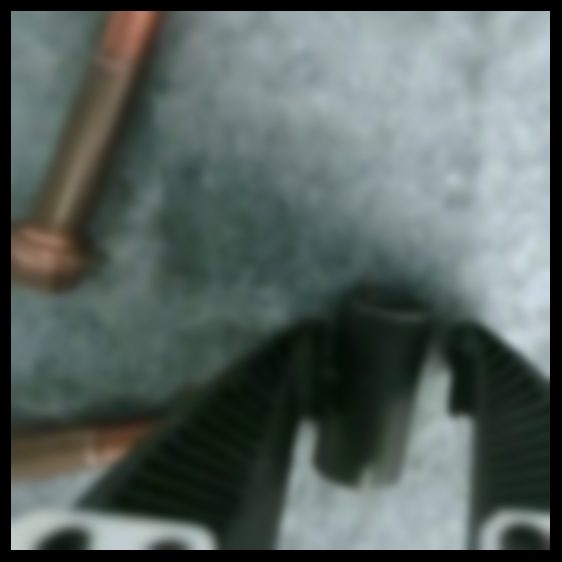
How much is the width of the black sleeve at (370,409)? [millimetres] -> The black sleeve at (370,409): about 16 mm.
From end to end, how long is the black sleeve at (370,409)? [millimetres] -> About 34 mm.
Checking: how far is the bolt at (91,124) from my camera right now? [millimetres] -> The depth is 114 mm.
